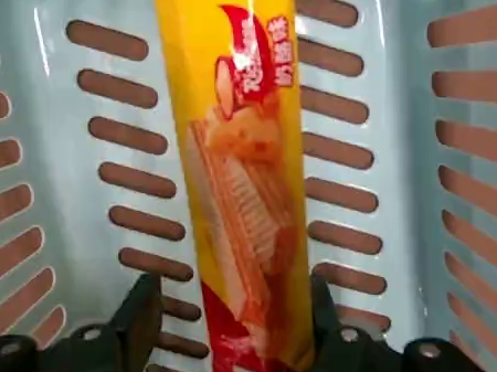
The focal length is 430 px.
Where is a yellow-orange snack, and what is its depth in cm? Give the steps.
Location: (232, 139)
Edge pixels: (180, 153), (302, 145)
Apparent size = √((302 - 180)² + (153 - 145)²) = 122 px
Physical size ≈ 2.9 cm
Depth = focal length · physical size / apparent size = 430 · 2.9 / 122 = 10.2 cm
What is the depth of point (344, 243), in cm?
20.9
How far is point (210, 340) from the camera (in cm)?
11.5
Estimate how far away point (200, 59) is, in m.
0.093
